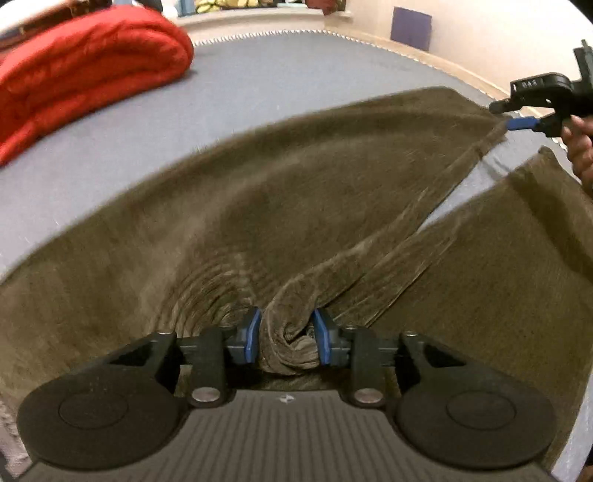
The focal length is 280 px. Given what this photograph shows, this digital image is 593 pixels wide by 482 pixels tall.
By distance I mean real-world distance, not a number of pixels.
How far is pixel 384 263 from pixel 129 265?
0.642ft

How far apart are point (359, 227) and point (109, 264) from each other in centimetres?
21.0

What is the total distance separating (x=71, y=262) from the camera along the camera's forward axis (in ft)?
0.620

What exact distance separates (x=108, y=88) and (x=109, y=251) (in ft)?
1.704

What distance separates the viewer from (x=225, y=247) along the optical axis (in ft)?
0.620

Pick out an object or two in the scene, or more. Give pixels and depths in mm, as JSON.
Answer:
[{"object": "grey bed sheet", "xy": [259, 93], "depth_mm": 440}, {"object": "folded red blanket", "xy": [85, 67], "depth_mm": 375}]

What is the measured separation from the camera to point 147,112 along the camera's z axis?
416 millimetres

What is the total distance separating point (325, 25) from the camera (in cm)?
108.1

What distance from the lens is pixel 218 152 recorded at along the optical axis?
25.9cm

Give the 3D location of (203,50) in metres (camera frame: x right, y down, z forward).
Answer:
(-0.312, -0.725, 0.787)

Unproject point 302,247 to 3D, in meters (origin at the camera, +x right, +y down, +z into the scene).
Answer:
(0.010, -0.001, 0.199)

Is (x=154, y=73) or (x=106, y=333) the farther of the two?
(x=154, y=73)

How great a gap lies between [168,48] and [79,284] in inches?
22.35

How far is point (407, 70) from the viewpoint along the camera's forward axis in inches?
25.66

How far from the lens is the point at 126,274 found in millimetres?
189

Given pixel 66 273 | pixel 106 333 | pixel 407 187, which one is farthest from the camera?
pixel 407 187

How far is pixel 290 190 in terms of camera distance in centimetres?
24.4

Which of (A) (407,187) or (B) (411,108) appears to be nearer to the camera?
(A) (407,187)
